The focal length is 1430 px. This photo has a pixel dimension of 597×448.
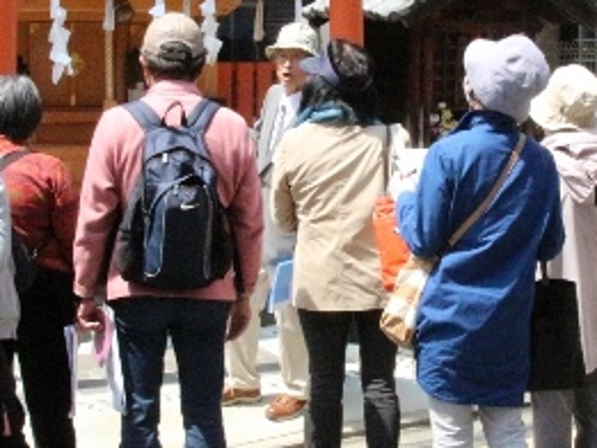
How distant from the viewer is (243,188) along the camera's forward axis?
5.00 metres

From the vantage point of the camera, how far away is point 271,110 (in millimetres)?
7740

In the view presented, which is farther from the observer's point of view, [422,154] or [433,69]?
[433,69]

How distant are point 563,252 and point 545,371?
0.43m

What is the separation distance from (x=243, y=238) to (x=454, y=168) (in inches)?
35.0

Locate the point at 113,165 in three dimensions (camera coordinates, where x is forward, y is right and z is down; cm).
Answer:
(483, -61, -20)

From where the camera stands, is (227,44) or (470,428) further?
(227,44)

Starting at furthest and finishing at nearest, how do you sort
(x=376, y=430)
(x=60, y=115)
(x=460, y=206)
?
(x=60, y=115) → (x=376, y=430) → (x=460, y=206)

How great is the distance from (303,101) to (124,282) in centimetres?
126

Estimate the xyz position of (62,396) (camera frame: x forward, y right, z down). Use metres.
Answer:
(5.42, -0.87, 0.64)

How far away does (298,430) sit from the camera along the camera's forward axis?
6728 mm

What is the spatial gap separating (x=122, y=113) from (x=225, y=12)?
218 inches

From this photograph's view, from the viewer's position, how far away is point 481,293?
4520 mm

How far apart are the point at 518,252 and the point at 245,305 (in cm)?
116

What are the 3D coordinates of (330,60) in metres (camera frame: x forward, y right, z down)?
(5.55, 0.13, -0.64)

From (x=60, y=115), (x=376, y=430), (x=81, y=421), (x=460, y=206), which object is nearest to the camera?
(x=460, y=206)

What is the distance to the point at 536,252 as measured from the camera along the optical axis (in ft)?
15.1

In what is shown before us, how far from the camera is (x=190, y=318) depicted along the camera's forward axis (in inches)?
192

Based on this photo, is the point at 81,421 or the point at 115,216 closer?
the point at 115,216

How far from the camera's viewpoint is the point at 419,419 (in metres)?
7.01

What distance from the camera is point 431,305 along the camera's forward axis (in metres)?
4.59

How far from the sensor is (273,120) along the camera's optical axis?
7639mm

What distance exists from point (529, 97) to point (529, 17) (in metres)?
6.69
